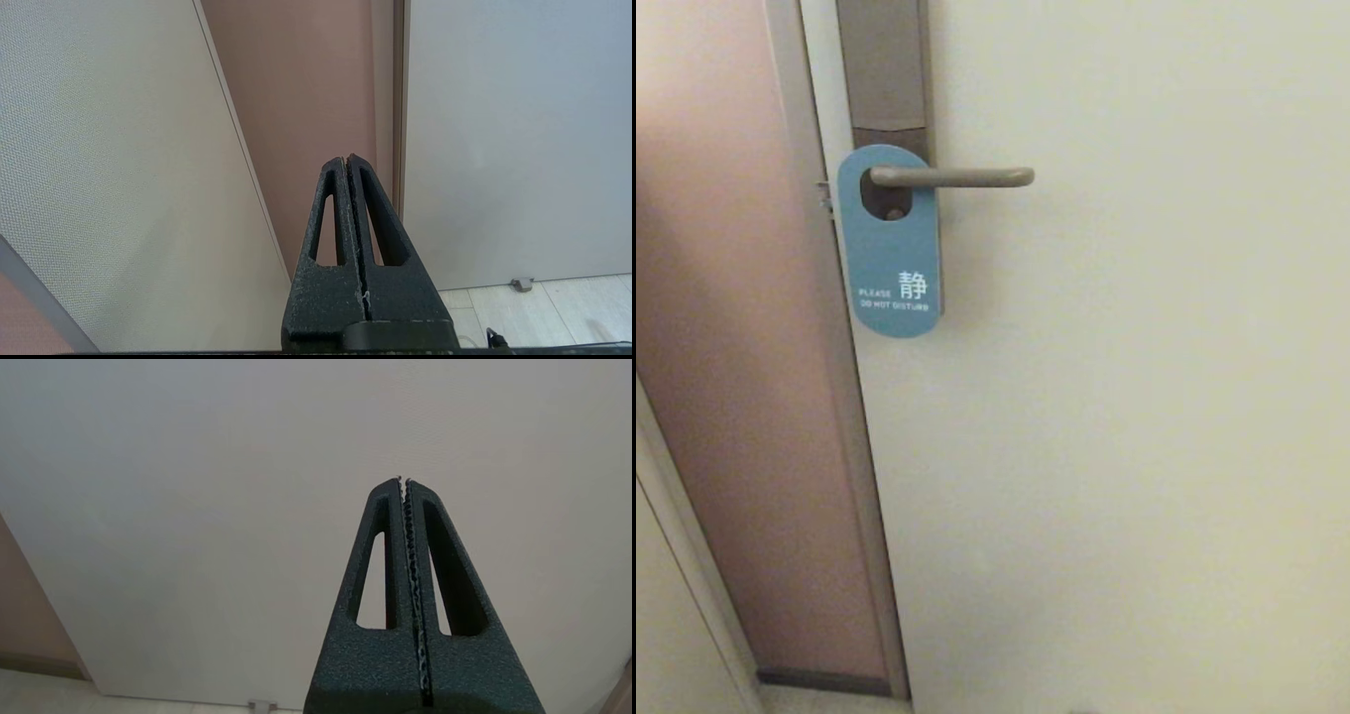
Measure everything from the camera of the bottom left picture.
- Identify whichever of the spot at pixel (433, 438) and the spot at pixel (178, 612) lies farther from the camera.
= spot at pixel (178, 612)
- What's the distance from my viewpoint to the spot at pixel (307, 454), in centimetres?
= 52.3
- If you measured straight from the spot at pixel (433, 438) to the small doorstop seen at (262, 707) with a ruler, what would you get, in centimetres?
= 59.8
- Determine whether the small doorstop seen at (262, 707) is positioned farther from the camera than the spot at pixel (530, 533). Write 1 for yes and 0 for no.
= 1
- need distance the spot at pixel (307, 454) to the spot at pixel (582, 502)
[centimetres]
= 32.4
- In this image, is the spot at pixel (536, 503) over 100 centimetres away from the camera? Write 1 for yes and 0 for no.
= 0
